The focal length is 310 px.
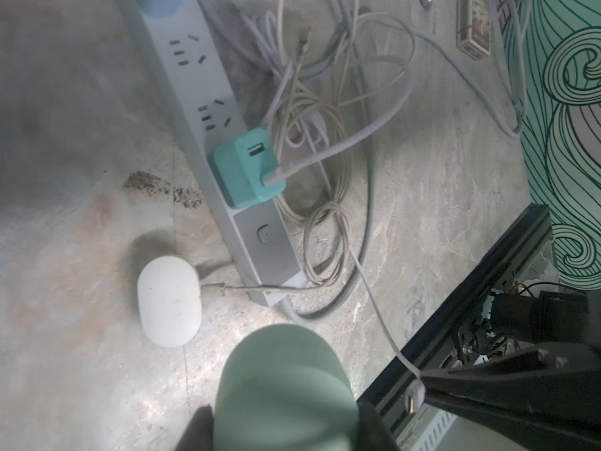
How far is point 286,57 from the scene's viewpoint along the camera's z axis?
0.923ft

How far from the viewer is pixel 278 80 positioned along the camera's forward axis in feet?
0.913

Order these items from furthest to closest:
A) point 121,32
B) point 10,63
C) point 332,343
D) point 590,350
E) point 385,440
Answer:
point 332,343 > point 121,32 > point 10,63 > point 590,350 > point 385,440

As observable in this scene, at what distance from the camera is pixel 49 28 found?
0.634 ft

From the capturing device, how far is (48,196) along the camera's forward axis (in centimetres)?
18.8

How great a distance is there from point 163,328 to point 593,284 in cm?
83.5

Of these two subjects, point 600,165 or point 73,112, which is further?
point 600,165

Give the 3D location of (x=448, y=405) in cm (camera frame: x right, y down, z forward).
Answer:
(7.5, 8.7, 15.9)

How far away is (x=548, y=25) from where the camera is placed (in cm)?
58.1

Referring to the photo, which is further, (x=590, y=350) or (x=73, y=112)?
(x=73, y=112)

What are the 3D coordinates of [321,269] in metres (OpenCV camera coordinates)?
(0.021, 0.044, 0.319)

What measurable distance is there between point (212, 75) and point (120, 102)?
0.068 meters

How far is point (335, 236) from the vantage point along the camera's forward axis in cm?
33.0

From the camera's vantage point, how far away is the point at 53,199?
0.190m

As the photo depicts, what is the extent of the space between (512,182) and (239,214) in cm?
54.6

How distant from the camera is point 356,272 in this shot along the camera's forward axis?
34.2 centimetres

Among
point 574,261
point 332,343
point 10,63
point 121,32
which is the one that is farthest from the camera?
point 574,261

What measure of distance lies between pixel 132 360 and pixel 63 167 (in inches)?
5.23

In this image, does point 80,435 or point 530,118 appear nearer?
point 80,435

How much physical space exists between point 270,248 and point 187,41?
0.152 m

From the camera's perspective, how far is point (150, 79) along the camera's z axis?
0.228 meters

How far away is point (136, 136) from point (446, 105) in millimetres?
415

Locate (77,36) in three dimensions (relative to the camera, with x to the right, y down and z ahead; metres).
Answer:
(-0.149, -0.118, 0.202)
